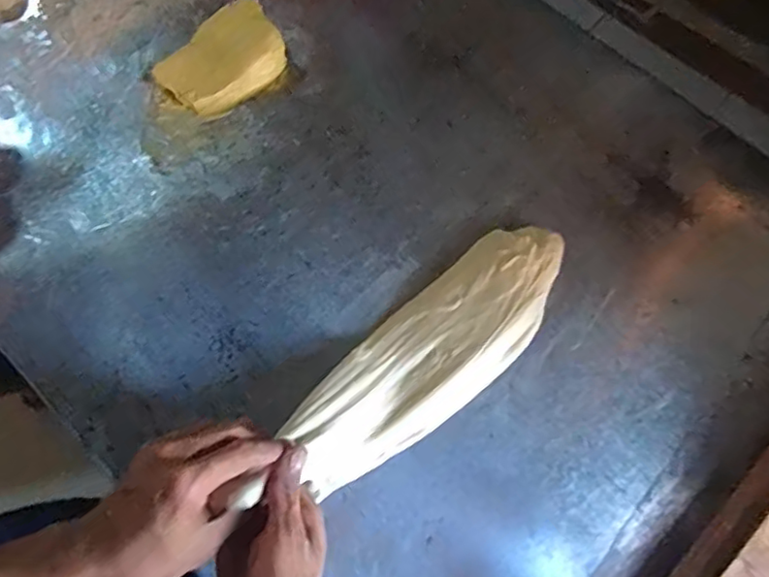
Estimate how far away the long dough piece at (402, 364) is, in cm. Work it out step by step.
Endpoints: (301, 474), (562, 248)
True size ≈ 28.2 cm
Size in the image = √((562 - 301)² + (474 - 248)²) = 345 px
Focal length ≈ 600 px
Distance = focal length × true size / size in the image = 600 × 28.2 / 345 = 49.0 cm
